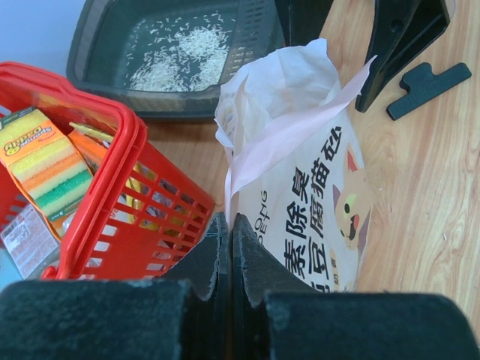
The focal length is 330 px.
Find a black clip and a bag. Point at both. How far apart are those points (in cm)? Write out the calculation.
Black clip: pixel (423, 84), depth: about 39.6 cm
Bag: pixel (297, 187), depth: about 22.1 cm
Difference across the image: about 22.8 cm
Depth difference = 39.6 - 22.1 = 17.5 cm
Straight-line distance = sqrt(difference across the image^2 + depth difference^2) = sqrt(22.8^2 + 17.5^2) = 28.7 cm
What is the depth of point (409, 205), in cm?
37.8
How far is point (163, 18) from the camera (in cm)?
61.9
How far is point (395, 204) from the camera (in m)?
0.384
